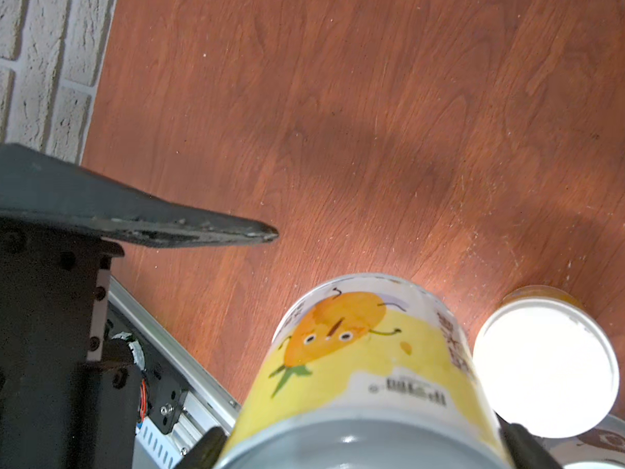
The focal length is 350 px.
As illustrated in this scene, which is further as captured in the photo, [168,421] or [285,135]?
[168,421]

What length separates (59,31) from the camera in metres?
0.565

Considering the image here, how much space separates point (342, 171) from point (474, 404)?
26.0cm

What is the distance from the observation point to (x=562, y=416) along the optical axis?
152 mm

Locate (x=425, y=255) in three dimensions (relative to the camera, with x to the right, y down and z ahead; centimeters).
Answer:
(9.1, 1.6, 26.8)

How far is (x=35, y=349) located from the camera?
0.132m

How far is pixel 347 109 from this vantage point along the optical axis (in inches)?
12.32

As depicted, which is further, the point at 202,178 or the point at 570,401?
the point at 202,178

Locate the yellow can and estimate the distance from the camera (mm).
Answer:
(371, 373), 71 mm

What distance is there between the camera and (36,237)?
0.431 ft

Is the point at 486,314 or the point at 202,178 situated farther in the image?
the point at 202,178

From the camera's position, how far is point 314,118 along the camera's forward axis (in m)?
0.334

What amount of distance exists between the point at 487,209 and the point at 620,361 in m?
0.124

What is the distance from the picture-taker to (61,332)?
0.141 m

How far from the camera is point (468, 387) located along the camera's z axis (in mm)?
74

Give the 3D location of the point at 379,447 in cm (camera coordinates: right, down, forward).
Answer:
(1.3, 3.7, 6.2)

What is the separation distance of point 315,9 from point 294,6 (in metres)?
0.025

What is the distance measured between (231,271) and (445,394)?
344 mm
